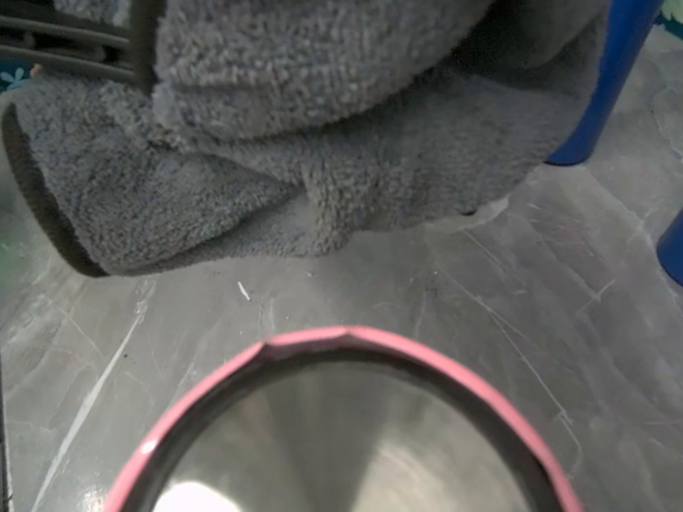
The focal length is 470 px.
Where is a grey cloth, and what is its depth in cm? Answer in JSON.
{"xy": [349, 84], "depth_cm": 8.6}
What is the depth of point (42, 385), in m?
0.33
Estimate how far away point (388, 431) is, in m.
0.07
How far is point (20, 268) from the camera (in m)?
0.38
